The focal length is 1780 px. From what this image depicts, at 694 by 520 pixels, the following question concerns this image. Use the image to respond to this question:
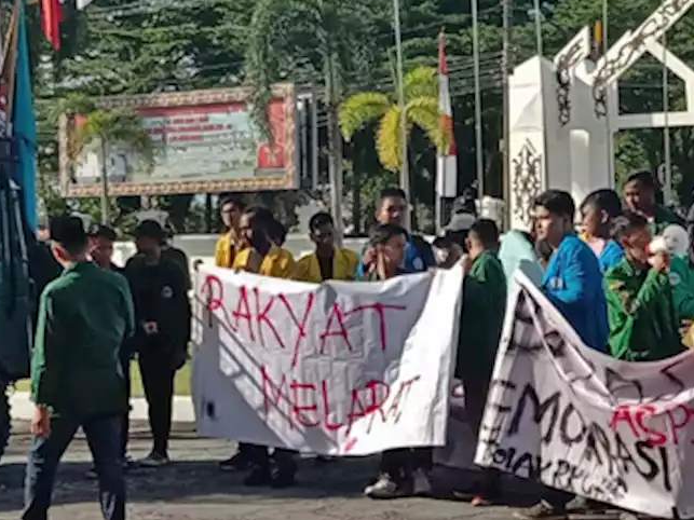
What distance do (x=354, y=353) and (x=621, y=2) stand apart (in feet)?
150

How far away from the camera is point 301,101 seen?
170 ft

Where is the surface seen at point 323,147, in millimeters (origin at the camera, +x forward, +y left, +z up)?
(58909, 785, 3730)

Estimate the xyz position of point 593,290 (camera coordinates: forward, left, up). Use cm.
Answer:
(1000, -137, -17)

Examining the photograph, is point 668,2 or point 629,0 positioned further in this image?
point 629,0

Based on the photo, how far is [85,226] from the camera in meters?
9.75

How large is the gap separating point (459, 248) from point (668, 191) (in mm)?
34006

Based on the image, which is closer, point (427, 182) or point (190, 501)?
point (190, 501)

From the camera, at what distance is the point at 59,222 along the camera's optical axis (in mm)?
9106

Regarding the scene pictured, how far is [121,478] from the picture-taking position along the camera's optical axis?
9086 mm

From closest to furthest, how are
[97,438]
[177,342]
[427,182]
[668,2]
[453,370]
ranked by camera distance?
[97,438] < [453,370] < [177,342] < [668,2] < [427,182]

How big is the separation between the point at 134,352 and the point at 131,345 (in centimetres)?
29

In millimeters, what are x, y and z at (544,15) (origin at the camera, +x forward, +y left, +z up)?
(60171, -6650, 8237)

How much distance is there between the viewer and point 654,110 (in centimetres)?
5771

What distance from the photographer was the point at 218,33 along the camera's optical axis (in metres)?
60.3

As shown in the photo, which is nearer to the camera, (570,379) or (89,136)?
(570,379)

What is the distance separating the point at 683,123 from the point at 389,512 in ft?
83.1

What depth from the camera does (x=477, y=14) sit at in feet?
190

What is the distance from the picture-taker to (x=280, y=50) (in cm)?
4953

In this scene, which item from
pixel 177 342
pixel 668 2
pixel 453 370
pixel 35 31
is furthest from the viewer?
pixel 35 31

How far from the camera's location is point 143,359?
1279 centimetres

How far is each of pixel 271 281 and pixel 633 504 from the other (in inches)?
130

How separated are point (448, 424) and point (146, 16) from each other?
5230 centimetres
